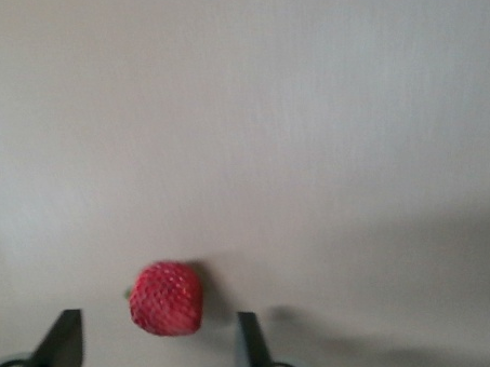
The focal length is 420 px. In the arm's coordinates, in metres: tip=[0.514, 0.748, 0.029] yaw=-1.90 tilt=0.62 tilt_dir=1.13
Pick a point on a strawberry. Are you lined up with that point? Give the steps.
Strawberry: at (167, 299)
Going straight down, the gripper lands at: (162, 331)
Offset right in the image ~ 0.002 m
Offset up in the image ~ 0.012 m
Image right, in the arm's axes = (cos(yaw), sin(yaw)) = (cos(-1.90), sin(-1.90)) = (-0.323, -0.946)
Image up, in the arm's axes = (-sin(yaw), cos(yaw)) = (0.946, -0.323)
Move = offset right * image right + offset up * image up = 0.002 * (-0.323, -0.946) + 0.012 * (0.946, -0.323) = (0.011, -0.006) m
Target = tip + move = (0.514, 0.748) + (0.011, -0.006) = (0.525, 0.742) m
Distance to move = sqrt(0.011**2 + (-0.006)**2) = 0.013 m
Lined up (within 0.02 m)? 0.013 < 0.02, so yes
